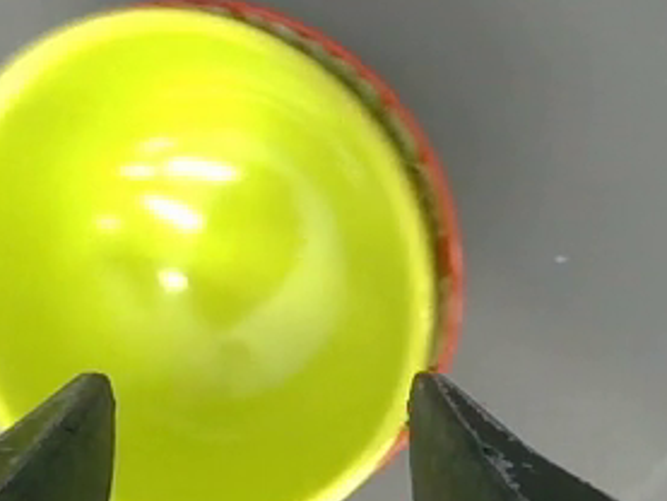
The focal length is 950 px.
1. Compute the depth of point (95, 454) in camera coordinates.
about 129 mm
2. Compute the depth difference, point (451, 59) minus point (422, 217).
about 51 mm
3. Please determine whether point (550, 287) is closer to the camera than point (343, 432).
no
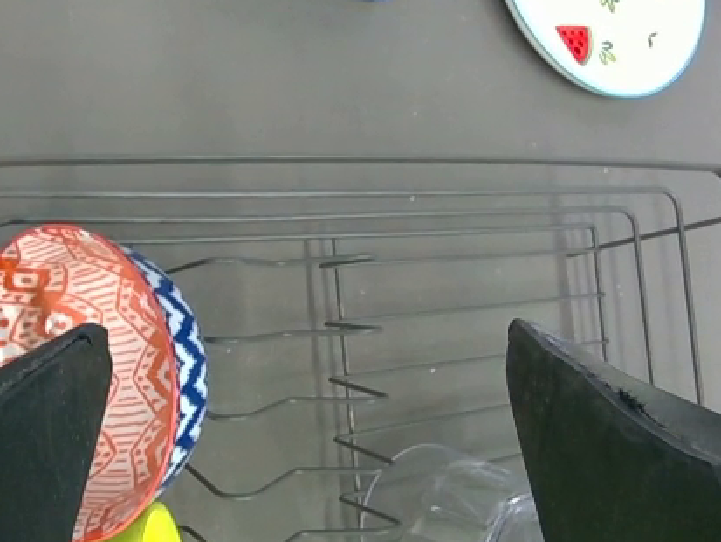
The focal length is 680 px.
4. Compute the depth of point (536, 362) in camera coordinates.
about 133 mm
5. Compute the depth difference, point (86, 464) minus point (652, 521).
about 42 mm
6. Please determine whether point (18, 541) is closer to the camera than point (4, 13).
yes
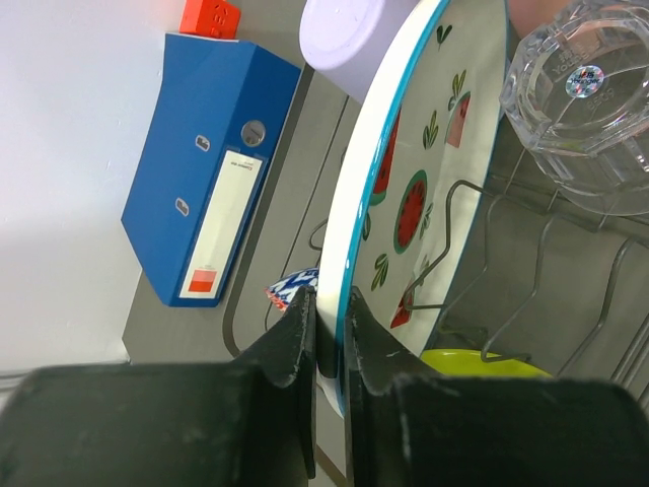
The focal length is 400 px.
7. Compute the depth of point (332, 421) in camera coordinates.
about 372 mm
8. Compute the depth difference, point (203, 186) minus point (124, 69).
about -140 mm
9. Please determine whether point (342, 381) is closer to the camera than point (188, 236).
yes
